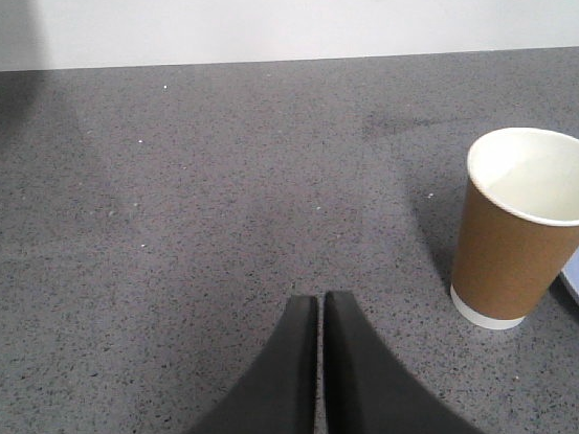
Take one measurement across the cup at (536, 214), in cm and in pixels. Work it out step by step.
Physical span ~ 13.4 cm
Edges: (523, 319), (548, 131)
Apparent span = sqrt((548 - 523)**2 + (319 - 131)**2) = 190 px
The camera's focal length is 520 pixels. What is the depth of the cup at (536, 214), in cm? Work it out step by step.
Distance = focal length * physical span / apparent span = 520 * 13.4 / 190 = 36.7 cm
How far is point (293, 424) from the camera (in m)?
0.068
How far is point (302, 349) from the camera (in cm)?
8.9
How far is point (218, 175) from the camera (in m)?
0.506
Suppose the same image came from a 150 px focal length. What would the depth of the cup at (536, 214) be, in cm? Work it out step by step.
Distance = focal length * physical span / apparent span = 150 * 13.4 / 190 = 10.6 cm
